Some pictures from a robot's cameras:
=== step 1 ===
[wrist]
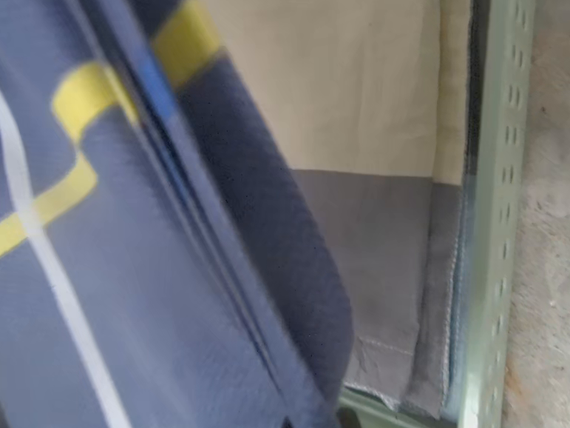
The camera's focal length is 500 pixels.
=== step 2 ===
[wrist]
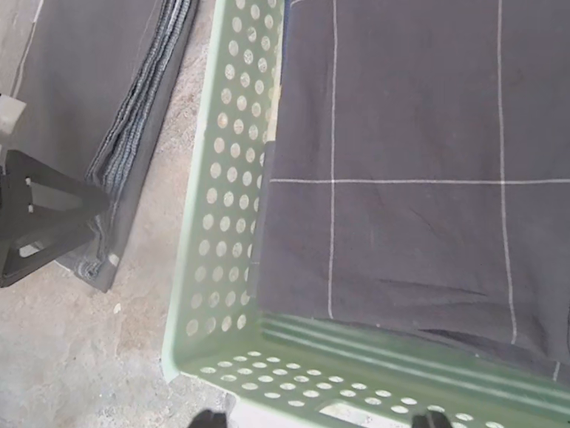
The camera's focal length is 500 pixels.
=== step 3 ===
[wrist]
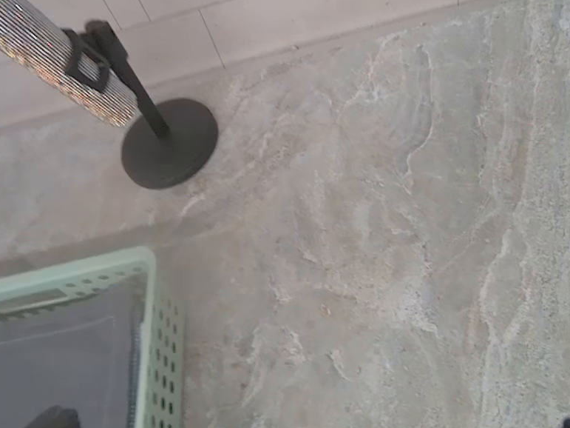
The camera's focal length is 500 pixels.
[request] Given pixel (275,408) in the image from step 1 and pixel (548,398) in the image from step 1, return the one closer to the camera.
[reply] pixel (275,408) in the image from step 1
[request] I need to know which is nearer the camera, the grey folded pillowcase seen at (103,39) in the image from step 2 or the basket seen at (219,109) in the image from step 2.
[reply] the basket
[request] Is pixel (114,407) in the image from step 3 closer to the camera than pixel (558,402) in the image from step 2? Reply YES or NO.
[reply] NO
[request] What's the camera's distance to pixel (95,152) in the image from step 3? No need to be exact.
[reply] approximately 60 centimetres
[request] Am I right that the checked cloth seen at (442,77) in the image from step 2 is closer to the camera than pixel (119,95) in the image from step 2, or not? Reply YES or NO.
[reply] YES
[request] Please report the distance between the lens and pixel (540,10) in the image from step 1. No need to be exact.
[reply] approximately 21 centimetres
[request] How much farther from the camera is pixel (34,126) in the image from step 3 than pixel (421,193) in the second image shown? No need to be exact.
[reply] 40 centimetres
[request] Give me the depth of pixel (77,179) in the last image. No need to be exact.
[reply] approximately 59 centimetres
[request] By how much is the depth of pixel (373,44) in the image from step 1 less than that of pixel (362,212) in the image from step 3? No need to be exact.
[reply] 23 centimetres
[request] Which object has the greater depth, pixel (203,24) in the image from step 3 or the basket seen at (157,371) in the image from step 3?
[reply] pixel (203,24) in the image from step 3
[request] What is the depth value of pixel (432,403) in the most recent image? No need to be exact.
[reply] approximately 38 centimetres
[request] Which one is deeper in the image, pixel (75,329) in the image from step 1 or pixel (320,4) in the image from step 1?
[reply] pixel (320,4) in the image from step 1
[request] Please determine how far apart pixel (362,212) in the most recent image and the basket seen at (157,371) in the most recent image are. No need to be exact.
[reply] approximately 21 centimetres
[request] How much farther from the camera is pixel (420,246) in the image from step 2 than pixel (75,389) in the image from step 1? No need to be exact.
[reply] 9 centimetres
